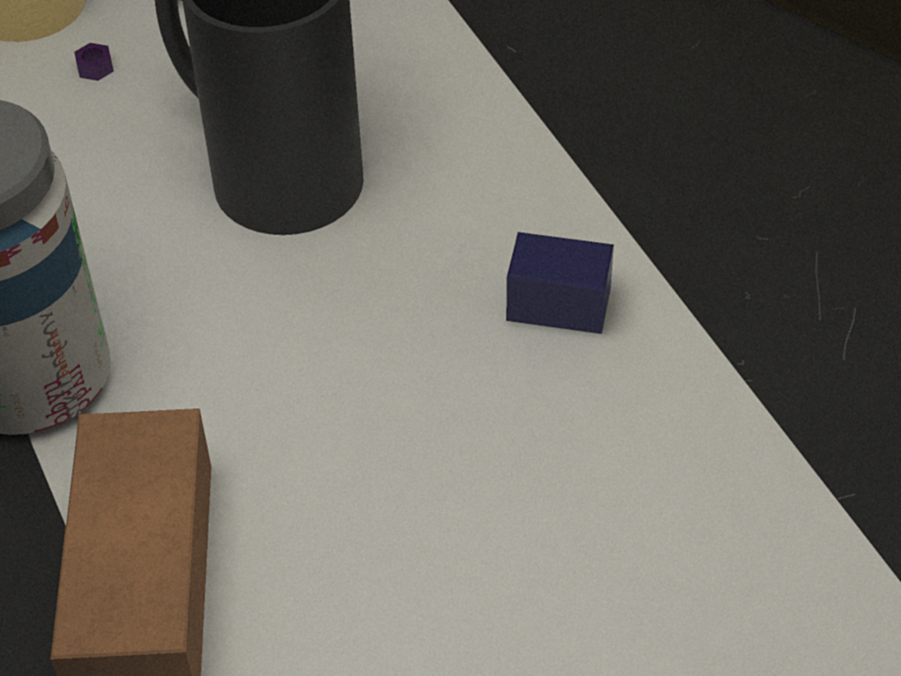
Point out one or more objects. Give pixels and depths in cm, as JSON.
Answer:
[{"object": "box", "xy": [135, 547], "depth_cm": 60.2}]

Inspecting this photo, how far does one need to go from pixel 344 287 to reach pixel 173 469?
0.137m

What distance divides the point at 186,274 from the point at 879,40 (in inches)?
13.20

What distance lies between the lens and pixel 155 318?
0.721 meters

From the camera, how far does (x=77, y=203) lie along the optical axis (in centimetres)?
76.5

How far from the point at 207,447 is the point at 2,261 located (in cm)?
10.6

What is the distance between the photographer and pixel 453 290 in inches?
28.65

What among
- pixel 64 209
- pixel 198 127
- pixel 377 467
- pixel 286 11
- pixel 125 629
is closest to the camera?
pixel 125 629

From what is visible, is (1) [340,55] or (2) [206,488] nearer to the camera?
(2) [206,488]

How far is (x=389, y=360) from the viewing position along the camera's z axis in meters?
0.703

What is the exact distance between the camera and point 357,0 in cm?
85.3

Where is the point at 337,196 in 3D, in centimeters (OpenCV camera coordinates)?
(-4.8, -6.0, 74.6)

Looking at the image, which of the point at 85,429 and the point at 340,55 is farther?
the point at 340,55

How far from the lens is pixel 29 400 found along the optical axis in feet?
2.169

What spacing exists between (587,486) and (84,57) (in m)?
0.330

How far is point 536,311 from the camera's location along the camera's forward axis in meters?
0.706

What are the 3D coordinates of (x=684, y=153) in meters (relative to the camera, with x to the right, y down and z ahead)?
(0.103, -0.081, 0.779)

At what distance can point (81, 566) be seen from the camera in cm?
59.8
